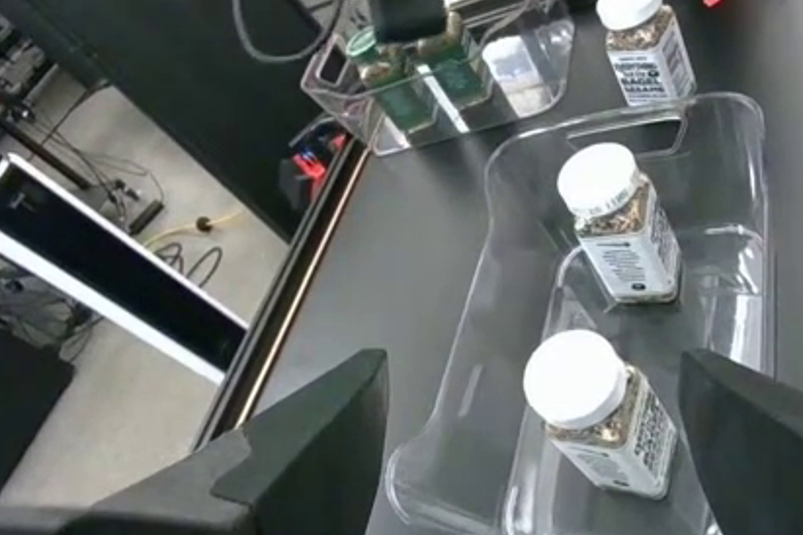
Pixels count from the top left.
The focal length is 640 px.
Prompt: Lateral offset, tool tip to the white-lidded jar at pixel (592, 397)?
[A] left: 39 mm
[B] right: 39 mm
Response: [B] right: 39 mm

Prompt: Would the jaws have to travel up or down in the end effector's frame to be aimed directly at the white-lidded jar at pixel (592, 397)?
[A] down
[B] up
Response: [A] down

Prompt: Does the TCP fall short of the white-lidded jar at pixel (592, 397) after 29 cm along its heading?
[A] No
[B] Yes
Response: [A] No

